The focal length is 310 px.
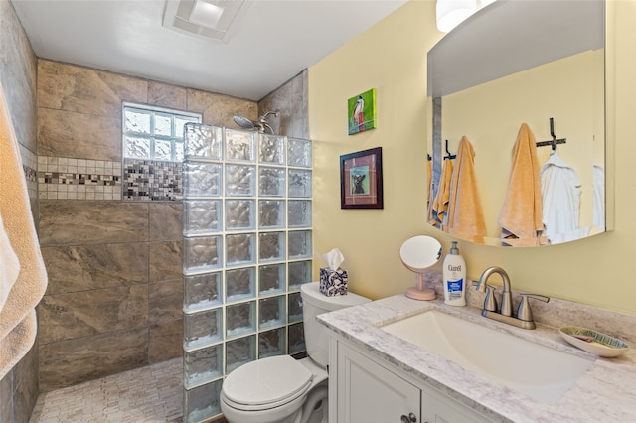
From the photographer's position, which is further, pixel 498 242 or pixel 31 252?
pixel 498 242

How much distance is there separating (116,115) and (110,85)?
8.3 inches

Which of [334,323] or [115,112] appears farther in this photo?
[115,112]

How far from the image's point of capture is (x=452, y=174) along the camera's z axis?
1282 mm

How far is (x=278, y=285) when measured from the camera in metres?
2.00

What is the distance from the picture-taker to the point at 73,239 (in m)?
2.12

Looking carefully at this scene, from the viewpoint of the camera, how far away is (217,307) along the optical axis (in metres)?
1.72

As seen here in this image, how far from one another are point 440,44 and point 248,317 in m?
1.74

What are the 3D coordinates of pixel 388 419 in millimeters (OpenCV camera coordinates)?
(199, 591, 873)

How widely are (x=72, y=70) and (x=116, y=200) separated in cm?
92

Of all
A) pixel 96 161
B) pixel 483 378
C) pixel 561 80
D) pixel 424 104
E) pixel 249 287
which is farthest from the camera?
pixel 96 161

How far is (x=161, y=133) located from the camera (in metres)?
2.47

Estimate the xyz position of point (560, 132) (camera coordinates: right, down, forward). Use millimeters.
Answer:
(776, -252, 982)

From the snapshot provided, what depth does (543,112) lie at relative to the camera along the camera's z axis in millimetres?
1021

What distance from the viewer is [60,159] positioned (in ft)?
6.83

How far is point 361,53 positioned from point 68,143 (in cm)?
204

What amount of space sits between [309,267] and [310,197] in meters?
0.48

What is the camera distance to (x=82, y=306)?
216 centimetres

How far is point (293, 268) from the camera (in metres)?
2.03

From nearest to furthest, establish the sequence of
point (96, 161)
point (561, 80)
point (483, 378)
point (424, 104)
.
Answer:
1. point (483, 378)
2. point (561, 80)
3. point (424, 104)
4. point (96, 161)

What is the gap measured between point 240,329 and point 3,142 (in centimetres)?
142

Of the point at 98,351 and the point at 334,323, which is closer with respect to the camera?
the point at 334,323

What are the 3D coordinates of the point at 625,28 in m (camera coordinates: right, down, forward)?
(0.88, -0.53, 0.88)
